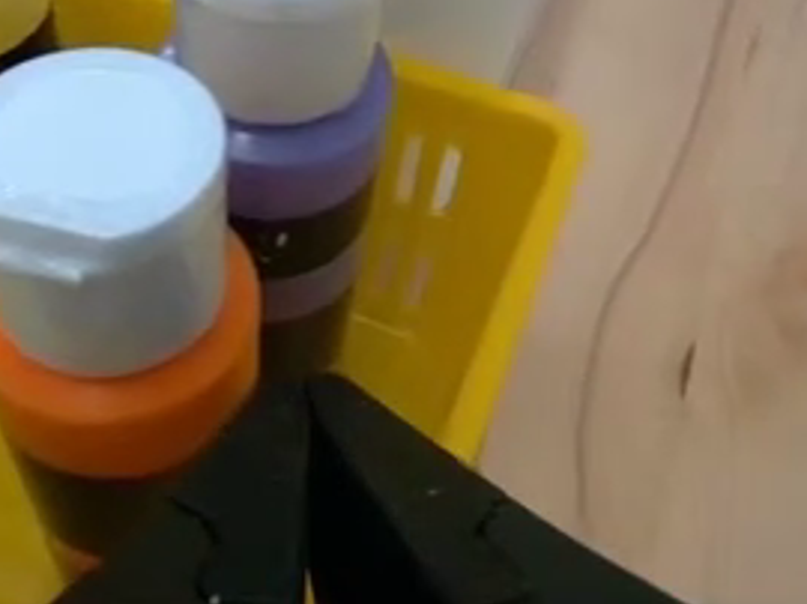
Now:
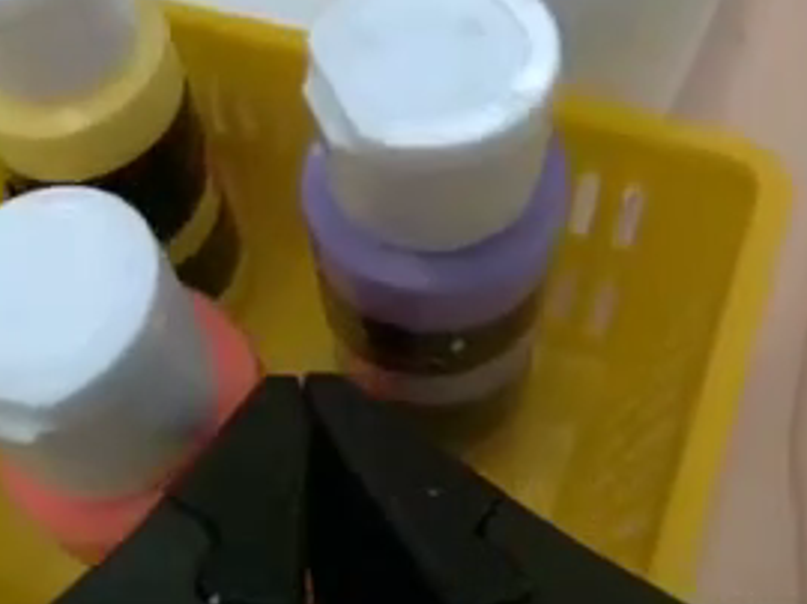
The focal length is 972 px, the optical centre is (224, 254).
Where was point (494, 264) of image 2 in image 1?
[321, 145]
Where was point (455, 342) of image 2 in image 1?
[280, 235]
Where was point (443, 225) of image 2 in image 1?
[278, 90]
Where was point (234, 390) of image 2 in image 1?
moved
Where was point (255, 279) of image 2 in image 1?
hidden
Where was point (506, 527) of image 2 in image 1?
on the gripper
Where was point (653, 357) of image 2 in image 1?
[460, 322]
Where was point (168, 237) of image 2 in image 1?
hidden
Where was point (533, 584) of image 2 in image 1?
on the gripper
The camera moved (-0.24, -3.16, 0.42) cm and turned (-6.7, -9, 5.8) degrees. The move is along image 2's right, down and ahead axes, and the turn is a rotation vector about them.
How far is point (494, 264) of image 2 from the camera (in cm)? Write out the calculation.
In image 1: (321, 145)
Lens distortion: small
With the camera's turn undone = (321, 145) rotated by (6.7, 9, -5.8) degrees = (464, 5)
Parallax in y = 5 - 264 = -259 px
Pixels from centre = 5 - 254 = -249 px
Depth = (focal length · move down - pixels from centre · move ahead) / parallax = (972 · (-3.16) - (-249) · 0.42) / (-259) = (-3071.52 - (-104.58)) / (-259) = -2966.94 / (-259) = 11.5 cm
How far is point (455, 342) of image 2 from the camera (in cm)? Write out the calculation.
In image 1: (280, 235)
Lens distortion: small
With the camera's turn undone = (280, 235) rotated by (6.7, 9, -5.8) degrees = (429, 105)
Parallax in y = 105 - 342 = -237 px
Pixels from centre = 105 - 254 = -149 px
Depth = (focal length · move down - pixels from centre · move ahead) / parallax = (972 · (-3.16) - (-149) · 0.42) / (-237) = (-3071.52 - (-62.58)) / (-237) = -3008.94 / (-237) = 12.7 cm
